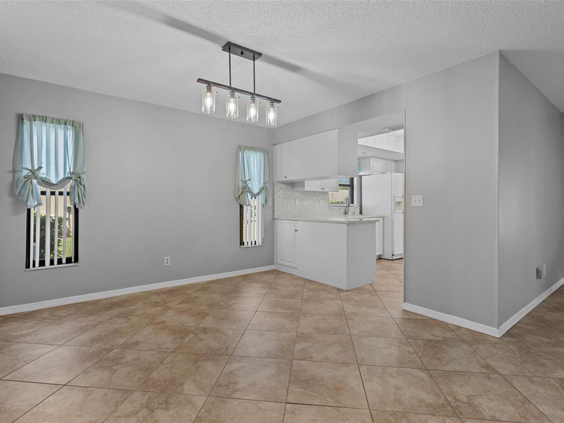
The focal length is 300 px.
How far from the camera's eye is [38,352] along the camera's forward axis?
2.22m

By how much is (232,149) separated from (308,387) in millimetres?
3651

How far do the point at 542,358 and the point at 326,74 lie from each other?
299 cm

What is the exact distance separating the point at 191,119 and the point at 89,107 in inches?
48.9

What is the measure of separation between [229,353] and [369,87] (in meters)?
3.06

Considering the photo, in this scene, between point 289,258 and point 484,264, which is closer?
point 484,264

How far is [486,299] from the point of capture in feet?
8.44

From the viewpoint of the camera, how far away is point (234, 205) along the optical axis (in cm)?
470

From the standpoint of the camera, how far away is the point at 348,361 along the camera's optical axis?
6.90ft

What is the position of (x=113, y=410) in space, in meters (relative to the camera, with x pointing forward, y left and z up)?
(1.58, 0.90, -1.07)

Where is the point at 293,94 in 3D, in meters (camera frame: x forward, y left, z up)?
(3.60, -0.14, 1.42)

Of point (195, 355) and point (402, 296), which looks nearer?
point (195, 355)

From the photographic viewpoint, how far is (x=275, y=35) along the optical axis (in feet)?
7.64

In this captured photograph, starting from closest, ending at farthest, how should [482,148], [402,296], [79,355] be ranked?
[79,355] < [482,148] < [402,296]

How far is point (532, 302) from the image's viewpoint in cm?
319

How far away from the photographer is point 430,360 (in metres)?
2.11

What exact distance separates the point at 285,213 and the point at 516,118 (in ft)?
10.8

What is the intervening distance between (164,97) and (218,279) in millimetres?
2608

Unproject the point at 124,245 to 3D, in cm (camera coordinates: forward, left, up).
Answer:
(370, 198, -43)

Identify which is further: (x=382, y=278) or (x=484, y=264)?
(x=382, y=278)

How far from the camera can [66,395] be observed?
1.71 metres

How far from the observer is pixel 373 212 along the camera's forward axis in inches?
250

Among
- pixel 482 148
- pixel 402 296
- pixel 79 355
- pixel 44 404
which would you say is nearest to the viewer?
pixel 44 404
